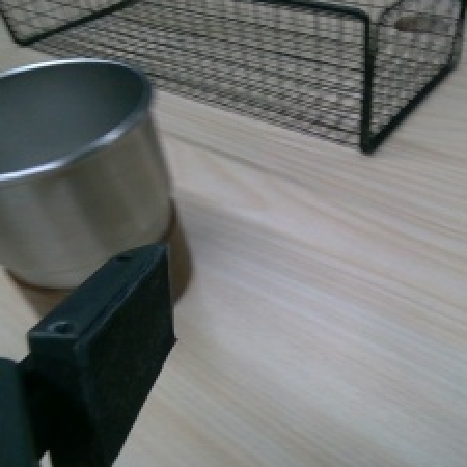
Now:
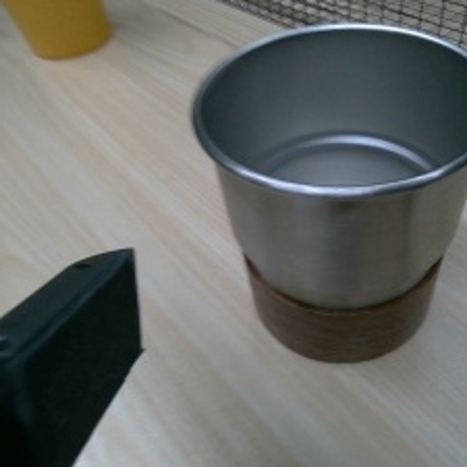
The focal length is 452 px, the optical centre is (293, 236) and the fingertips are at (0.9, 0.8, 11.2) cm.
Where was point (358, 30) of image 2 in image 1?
[52, 66]
